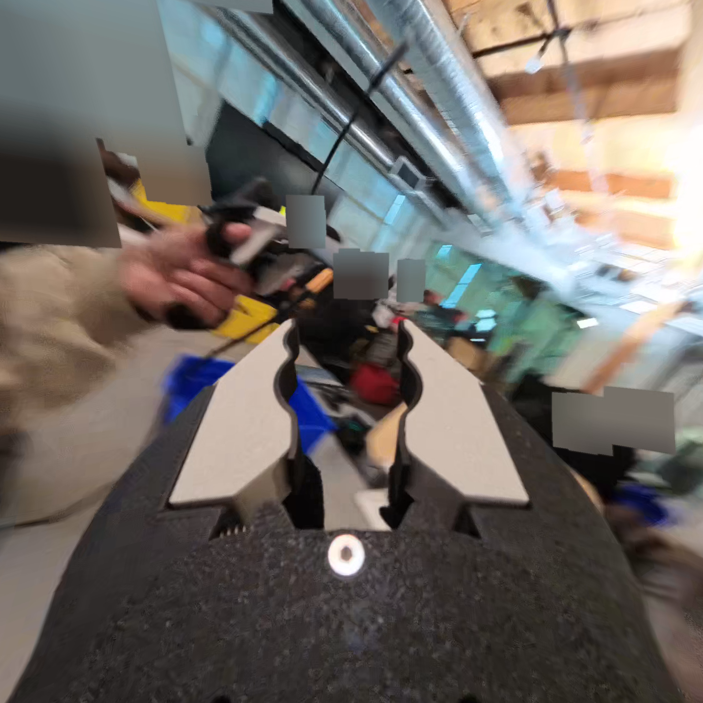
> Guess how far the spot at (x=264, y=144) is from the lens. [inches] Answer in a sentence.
The camera sees the spot at (x=264, y=144) at a depth of 133 inches.
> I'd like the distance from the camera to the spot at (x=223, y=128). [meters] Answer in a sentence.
Measured from the camera, the spot at (x=223, y=128) is 3.14 meters away.
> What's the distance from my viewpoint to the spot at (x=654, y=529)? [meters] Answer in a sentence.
Looking through the camera, the spot at (x=654, y=529) is about 1.59 meters away.
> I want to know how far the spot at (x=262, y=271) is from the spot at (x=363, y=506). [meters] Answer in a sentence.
The vector from the spot at (x=262, y=271) to the spot at (x=363, y=506) has a length of 0.54 meters.
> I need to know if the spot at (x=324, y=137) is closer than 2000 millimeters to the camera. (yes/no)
No.
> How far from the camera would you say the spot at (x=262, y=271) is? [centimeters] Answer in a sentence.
The camera is separated from the spot at (x=262, y=271) by 30 centimeters.
